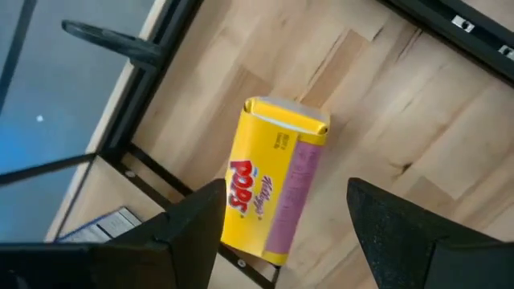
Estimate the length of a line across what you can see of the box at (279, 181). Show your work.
Actual span ≈ 3.9 cm
Opposite edges: (228, 164), (307, 191)
Span in pixels = √((307 − 228)² + (191 − 164)²) = 83 px
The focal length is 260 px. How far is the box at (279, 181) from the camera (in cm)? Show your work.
Depth = focal length × actual span / span in pixels = 260 × 3.9 / 83 = 12.2 cm
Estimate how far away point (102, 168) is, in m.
0.25
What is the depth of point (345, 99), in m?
0.22
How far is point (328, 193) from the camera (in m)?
0.24
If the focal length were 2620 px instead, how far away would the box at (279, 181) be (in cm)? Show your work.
Depth = focal length × actual span / span in pixels = 2620 × 3.9 / 83 = 123.1 cm
